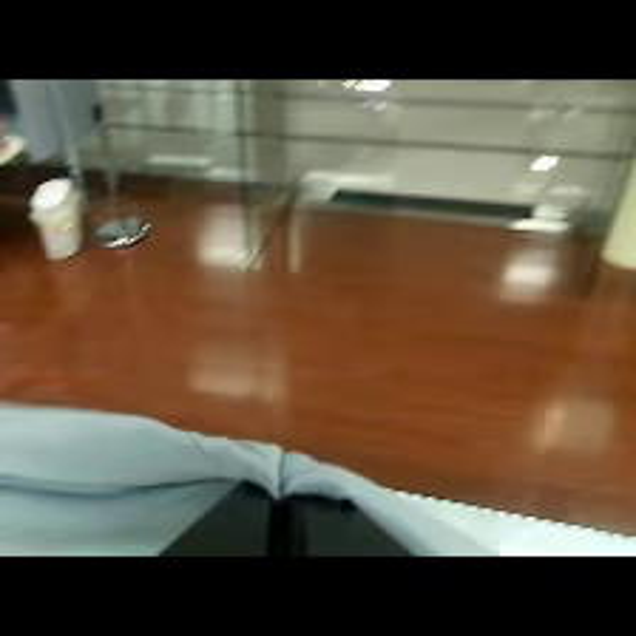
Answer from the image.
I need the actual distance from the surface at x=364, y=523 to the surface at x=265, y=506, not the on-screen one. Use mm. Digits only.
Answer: 25
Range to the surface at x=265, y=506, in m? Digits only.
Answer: 0.157
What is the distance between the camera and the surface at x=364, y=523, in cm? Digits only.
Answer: 14.7
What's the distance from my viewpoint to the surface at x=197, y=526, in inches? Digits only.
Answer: 5.7
